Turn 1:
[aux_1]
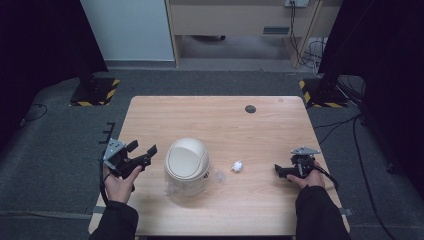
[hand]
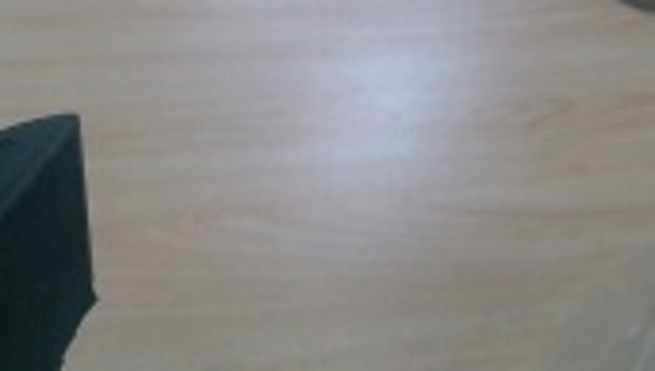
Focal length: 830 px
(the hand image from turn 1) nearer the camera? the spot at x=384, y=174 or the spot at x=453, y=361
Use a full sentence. The spot at x=384, y=174 and the spot at x=453, y=361 differ in depth, and the closer of them is the spot at x=453, y=361.
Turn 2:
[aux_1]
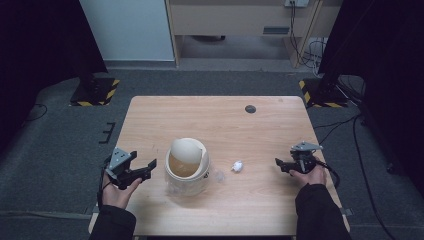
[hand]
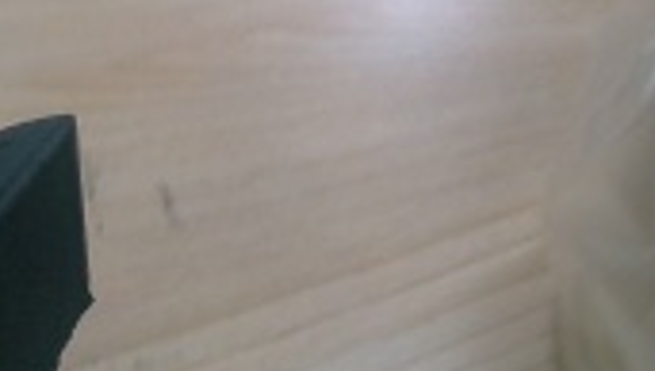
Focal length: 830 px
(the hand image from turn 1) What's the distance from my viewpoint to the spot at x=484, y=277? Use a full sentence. From where the picture was taken, the spot at x=484, y=277 is about 31.4 cm away.
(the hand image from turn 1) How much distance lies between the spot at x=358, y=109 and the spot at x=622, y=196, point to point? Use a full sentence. The segment joining the spot at x=358, y=109 and the spot at x=622, y=196 has a length of 12.2 cm.
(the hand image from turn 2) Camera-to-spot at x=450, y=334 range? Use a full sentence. Looking through the camera, the spot at x=450, y=334 is about 23.2 cm away.
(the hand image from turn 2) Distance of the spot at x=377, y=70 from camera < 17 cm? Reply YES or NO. NO
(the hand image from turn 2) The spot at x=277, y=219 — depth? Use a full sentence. By my estimate, the spot at x=277, y=219 is 24.9 cm from the camera.
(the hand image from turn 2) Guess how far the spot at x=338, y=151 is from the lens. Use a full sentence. The estimated depth of the spot at x=338, y=151 from the camera is 26.8 cm.
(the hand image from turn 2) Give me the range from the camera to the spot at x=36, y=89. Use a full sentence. The distance from the camera to the spot at x=36, y=89 is 27.2 cm.
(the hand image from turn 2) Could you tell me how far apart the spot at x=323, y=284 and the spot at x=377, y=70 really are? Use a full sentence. The actual distance between the spot at x=323, y=284 and the spot at x=377, y=70 is close to 9.1 cm.
